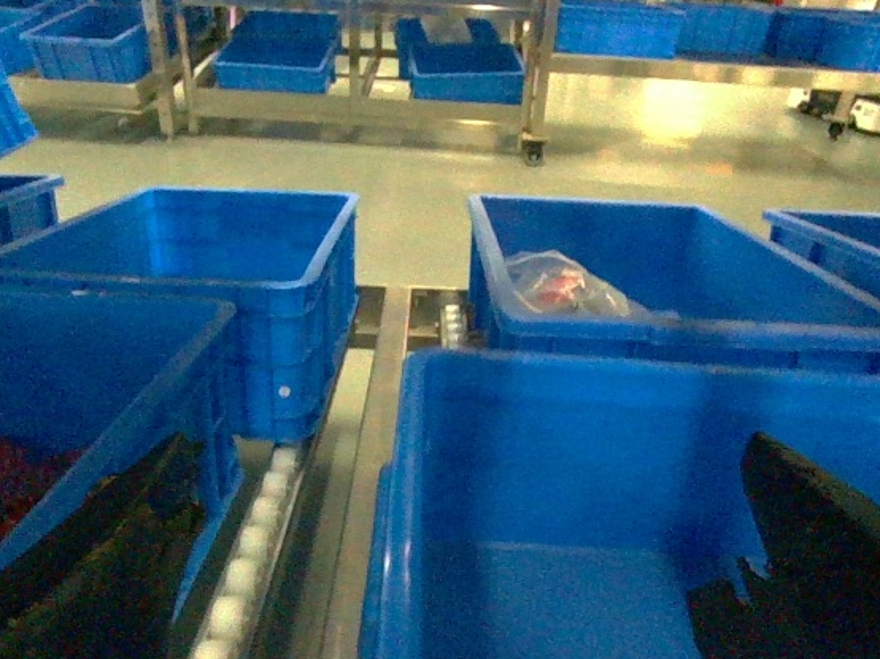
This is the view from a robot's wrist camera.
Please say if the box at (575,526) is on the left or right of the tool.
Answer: Right.
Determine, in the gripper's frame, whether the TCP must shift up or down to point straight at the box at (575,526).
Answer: Down.
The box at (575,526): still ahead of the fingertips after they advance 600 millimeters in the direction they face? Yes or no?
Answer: No.
